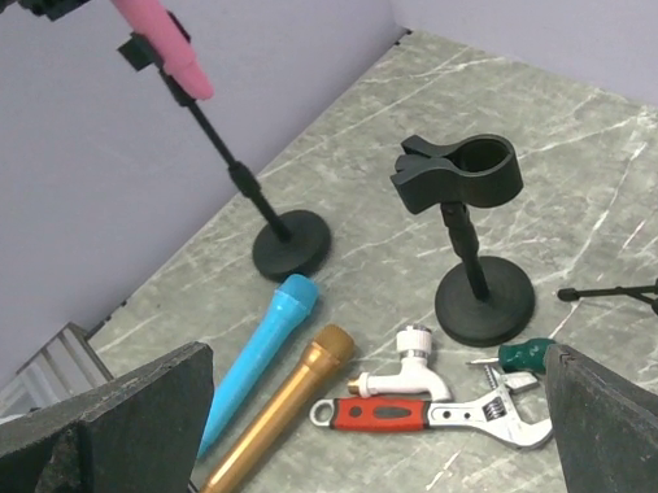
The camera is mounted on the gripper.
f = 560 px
In the approach direction, what's the distance between the fingertips and the green-handled screwdriver in cm? 22.3 cm
I need the distance from the fingertips to the pink microphone at (182,57). (Unit: cm) 43.6 cm
How far apart sideways are the gripper tips and the green-handled screwdriver, and in what direction in cm? right 12.6 cm
